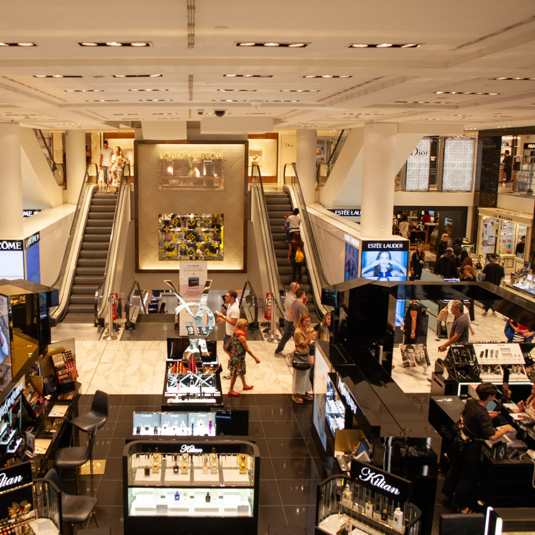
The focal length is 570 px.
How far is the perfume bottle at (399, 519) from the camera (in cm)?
476.2
